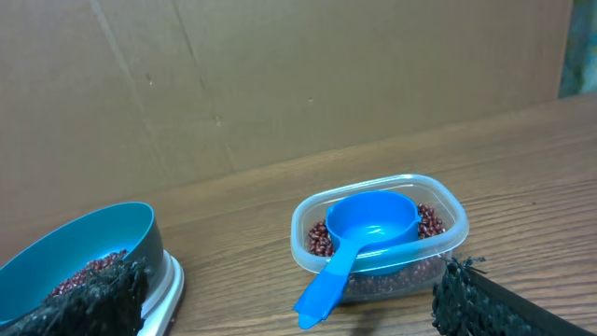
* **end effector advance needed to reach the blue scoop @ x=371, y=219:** 209 mm
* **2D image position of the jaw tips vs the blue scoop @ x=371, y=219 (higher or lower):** lower
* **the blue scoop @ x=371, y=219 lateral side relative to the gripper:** right
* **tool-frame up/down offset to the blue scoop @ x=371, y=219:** 121 mm down
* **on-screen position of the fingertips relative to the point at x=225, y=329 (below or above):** above
